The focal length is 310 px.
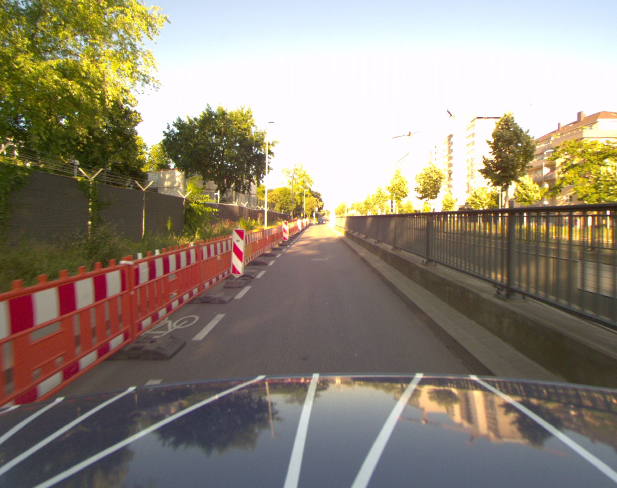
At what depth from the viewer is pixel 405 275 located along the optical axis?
6652mm

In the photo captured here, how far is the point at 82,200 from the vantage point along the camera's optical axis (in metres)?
8.23

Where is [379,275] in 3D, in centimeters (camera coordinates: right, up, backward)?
(177, -78, -763)

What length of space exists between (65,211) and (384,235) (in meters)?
8.70

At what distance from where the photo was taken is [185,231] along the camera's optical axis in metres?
13.3

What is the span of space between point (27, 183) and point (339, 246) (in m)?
12.4

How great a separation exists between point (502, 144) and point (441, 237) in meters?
11.1

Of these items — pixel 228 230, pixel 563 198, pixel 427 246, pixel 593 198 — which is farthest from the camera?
pixel 563 198

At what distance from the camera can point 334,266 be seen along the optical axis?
1002 cm

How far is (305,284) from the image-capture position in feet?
25.1

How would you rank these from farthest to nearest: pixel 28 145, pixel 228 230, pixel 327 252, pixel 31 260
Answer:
1. pixel 28 145
2. pixel 228 230
3. pixel 327 252
4. pixel 31 260

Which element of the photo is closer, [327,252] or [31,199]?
[31,199]

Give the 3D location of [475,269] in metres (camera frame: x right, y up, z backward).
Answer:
(2.16, -0.32, -3.92)

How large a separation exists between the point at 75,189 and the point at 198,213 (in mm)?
6223

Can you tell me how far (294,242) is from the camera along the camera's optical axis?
19565mm

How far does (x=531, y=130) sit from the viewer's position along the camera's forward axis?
13.3 m

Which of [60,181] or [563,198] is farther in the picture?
[563,198]

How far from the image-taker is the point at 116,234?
31.6 feet

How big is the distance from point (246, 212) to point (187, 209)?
42.5 ft

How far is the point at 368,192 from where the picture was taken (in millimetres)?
53408

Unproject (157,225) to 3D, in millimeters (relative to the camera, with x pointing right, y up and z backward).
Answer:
(-5836, 761, -11981)

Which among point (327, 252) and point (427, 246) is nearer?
point (427, 246)

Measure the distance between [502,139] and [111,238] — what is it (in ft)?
51.6
